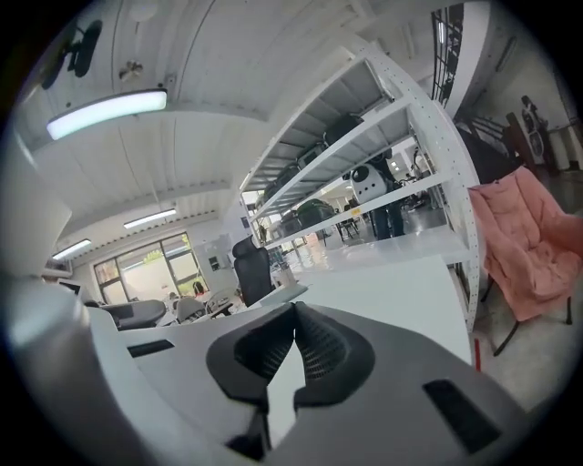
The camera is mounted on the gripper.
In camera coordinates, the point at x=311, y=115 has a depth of 0.97m.
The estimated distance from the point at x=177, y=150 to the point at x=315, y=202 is 2.49m.
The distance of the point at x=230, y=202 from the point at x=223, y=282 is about 2.79m.
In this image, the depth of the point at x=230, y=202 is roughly 4.23m.
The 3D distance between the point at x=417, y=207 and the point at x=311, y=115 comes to 5.32m.
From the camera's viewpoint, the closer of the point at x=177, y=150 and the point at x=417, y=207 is the point at x=177, y=150.
